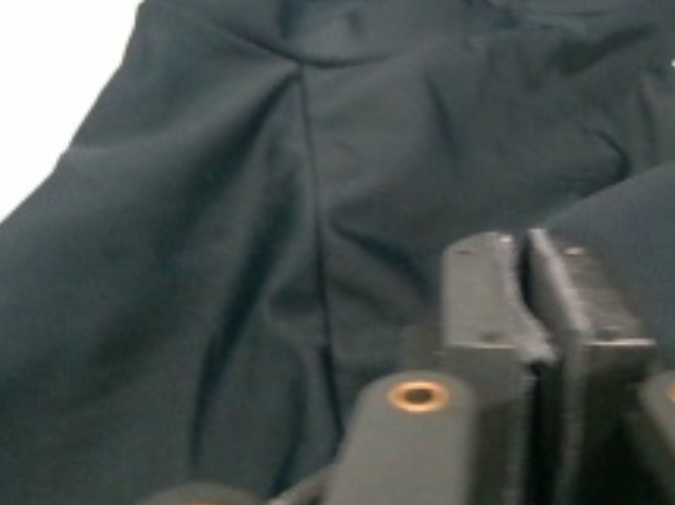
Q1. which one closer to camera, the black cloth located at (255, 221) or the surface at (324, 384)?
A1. The surface at (324, 384).

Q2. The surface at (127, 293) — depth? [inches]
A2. 6.1in.

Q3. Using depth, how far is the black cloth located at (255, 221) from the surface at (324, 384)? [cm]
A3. 4.8cm.

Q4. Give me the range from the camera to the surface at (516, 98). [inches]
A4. 8.3in.

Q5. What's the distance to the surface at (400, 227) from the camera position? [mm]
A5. 173mm.

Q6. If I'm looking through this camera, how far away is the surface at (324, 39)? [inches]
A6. 8.1in.

